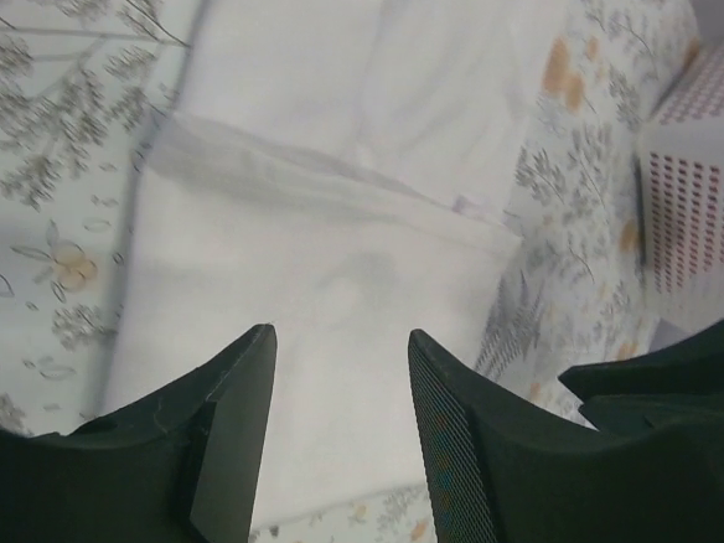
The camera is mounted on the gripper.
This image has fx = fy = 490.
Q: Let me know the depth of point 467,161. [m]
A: Around 0.313 m
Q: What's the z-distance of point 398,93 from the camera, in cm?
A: Around 25.8 cm
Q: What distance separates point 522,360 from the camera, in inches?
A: Around 17.4 in
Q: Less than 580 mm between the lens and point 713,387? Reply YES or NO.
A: YES
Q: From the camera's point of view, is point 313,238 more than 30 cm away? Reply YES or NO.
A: NO
